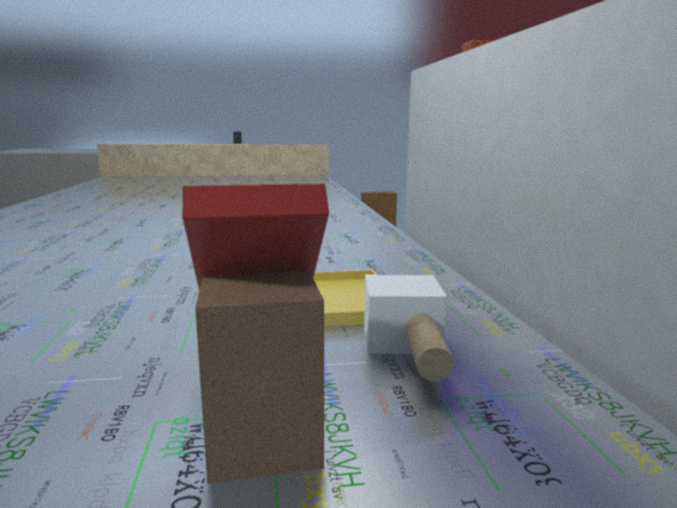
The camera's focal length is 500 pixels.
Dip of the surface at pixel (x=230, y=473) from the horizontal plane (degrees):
90 degrees
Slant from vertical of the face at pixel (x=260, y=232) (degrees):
48 degrees
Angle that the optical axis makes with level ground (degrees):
14 degrees
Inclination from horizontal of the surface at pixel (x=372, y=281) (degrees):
0 degrees
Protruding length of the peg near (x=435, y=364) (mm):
66mm
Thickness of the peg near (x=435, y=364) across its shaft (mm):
26mm
